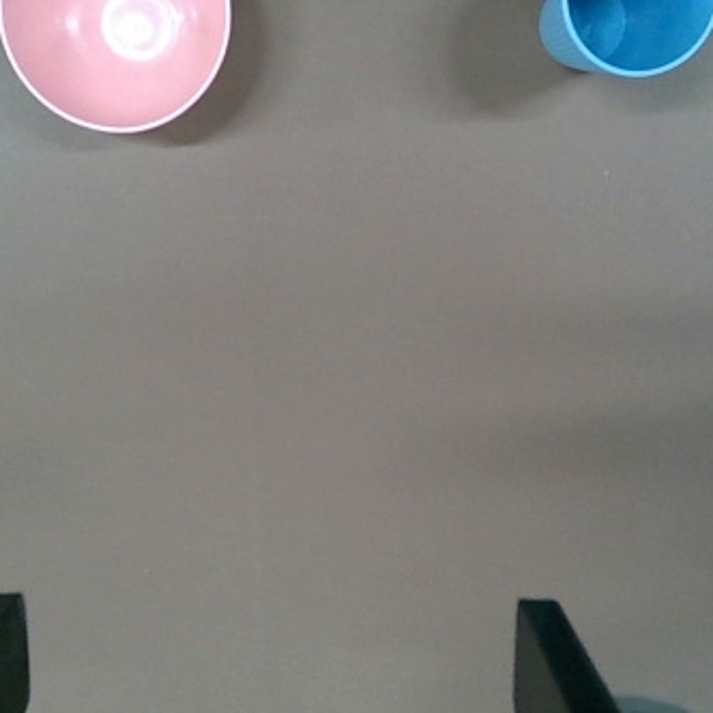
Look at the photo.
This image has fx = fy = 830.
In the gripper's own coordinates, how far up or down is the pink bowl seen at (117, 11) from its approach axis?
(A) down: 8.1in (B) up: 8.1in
(B) up: 8.1in
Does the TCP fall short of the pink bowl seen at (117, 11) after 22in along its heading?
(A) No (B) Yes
(A) No
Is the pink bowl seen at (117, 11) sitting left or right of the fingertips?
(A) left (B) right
(A) left
